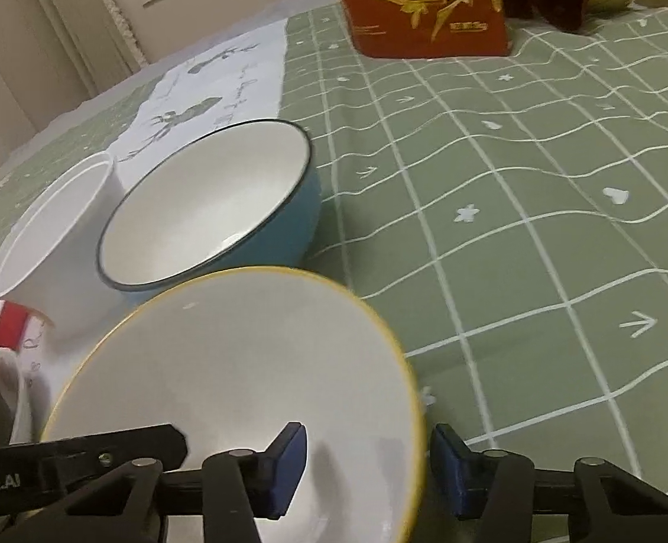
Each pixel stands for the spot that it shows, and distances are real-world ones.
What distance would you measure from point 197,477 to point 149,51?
2423 mm

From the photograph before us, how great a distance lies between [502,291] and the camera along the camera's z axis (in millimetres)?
195

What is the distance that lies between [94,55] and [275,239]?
2.361m

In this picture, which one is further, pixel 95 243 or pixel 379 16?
pixel 379 16

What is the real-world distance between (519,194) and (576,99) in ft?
0.471

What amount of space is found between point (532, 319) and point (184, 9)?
7.549 ft

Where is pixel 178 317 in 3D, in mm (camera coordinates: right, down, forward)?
(-63, 17, 170)

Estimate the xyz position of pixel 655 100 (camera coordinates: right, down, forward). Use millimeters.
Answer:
(257, -153, 274)

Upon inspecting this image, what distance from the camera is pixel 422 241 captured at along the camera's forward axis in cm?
23.8

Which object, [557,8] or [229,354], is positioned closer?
[229,354]

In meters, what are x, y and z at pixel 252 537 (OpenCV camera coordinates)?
(-0.013, 0.041, 0.059)

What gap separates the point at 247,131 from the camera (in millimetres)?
276

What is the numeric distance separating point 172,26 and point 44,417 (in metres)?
2.216

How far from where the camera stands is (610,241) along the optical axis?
0.196 metres

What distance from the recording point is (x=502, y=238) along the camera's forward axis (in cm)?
21.9

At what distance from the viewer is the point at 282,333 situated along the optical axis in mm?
157

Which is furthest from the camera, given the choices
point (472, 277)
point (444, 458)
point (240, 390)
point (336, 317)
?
point (472, 277)

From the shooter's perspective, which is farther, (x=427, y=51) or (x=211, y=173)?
(x=427, y=51)

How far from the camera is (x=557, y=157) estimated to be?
25.8 centimetres

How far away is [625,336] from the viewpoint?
0.157m

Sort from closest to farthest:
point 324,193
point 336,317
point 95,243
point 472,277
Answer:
point 336,317
point 472,277
point 95,243
point 324,193

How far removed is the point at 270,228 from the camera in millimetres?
199

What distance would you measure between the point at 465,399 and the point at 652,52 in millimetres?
431
